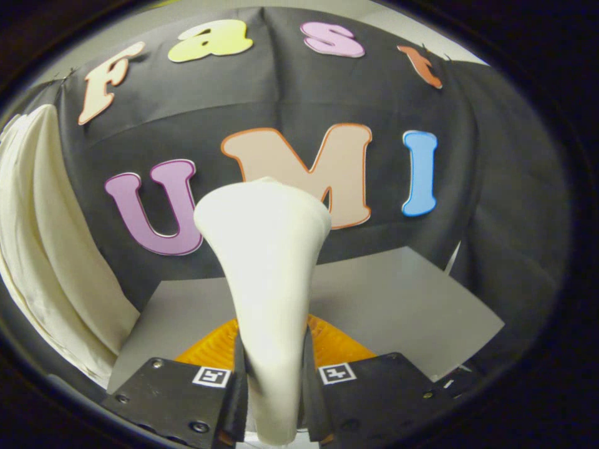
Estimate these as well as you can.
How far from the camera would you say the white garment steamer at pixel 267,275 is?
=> Roughly 3.8in.
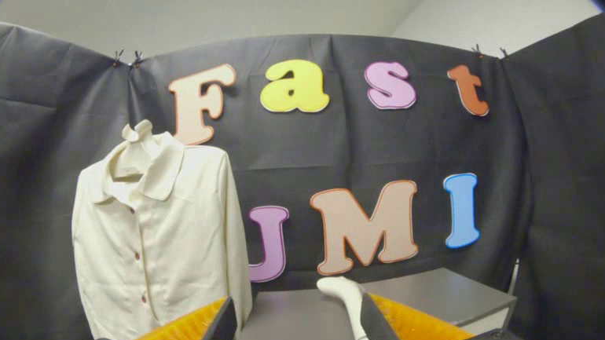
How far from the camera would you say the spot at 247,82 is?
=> Roughly 32.9in.
